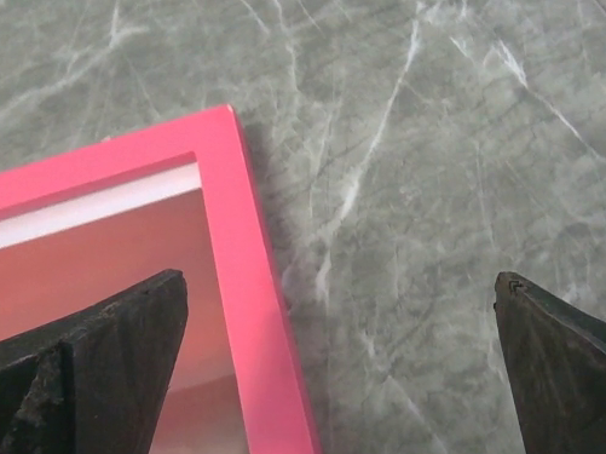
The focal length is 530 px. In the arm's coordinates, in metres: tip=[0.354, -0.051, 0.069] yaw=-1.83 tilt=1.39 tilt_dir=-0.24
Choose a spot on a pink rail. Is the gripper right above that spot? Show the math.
Pink rail: pixel (254, 281)
Spot straight below the gripper: (363, 345)
Gap right in the picture ≈ -0.040 m
Gap up in the picture ≈ 0.021 m
Picture right, in the arm's axes = (cos(yaw), sin(yaw)) = (cos(-1.83), sin(-1.83)) = (-0.256, -0.967)
Picture up, in the arm's axes = (-sin(yaw), cos(yaw)) = (0.967, -0.256)
Move = gap right × picture right + gap up × picture up = -0.040 × (-0.256, -0.967) + 0.021 × (0.967, -0.256) = (0.031, 0.033) m
New position = tip + move = (0.354, -0.051) + (0.031, 0.033) = (0.385, -0.018) m
Distance to move = √(0.031² + 0.033²) = 0.045 m
Lined up (within 0.02 m)? 0.045 ≥ 0.02, so no
